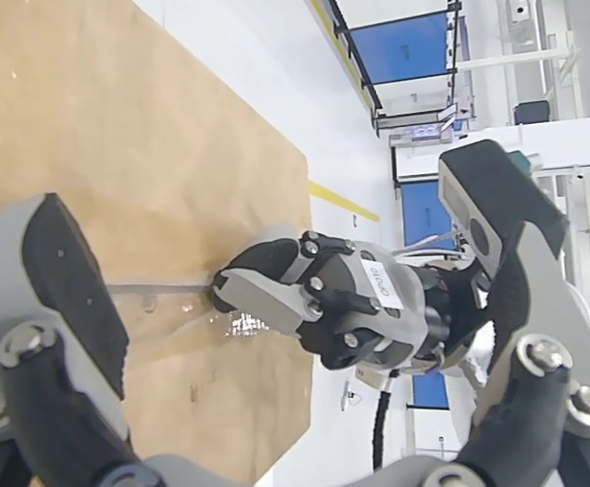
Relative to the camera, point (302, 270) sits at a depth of 24.8 cm.
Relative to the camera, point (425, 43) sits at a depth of 352.9 cm.
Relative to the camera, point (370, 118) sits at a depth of 474.4 cm.
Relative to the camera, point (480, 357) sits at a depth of 29.1 cm.
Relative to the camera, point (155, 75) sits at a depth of 18.5 cm.
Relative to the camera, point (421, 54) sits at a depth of 369.8 cm.
